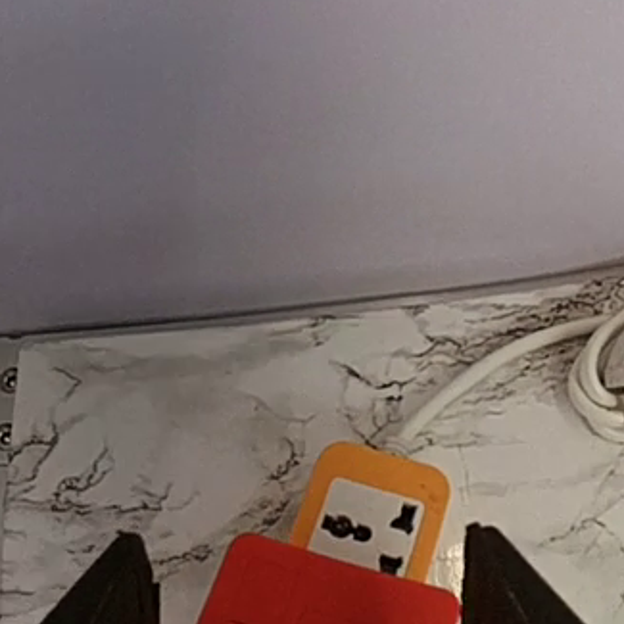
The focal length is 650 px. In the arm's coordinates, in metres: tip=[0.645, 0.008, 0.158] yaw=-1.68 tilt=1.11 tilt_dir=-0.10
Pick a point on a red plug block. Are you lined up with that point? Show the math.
Red plug block: pixel (287, 611)
Going straight down, the gripper lands at: (313, 601)
Gap right in the image ≈ -0.007 m
Gap up in the image ≈ -0.003 m
Image right, in the arm's axes = (cos(yaw), sin(yaw)) = (cos(-1.68), sin(-1.68)) = (-0.109, -0.994)
Image up, in the arm's axes = (-sin(yaw), cos(yaw)) = (0.994, -0.109)
Move = gap right × image right + gap up × image up = -0.007 × (-0.109, -0.994) + (-0.003) × (0.994, -0.109) = (-0.002, 0.007) m
Goal = tip + move = (0.645, 0.008) + (-0.002, 0.007) = (0.643, 0.015) m
Length of the move = √((-0.002)² + 0.007²) = 0.007 m
Lined up (within 0.02 m)? 0.007 < 0.02, so yes
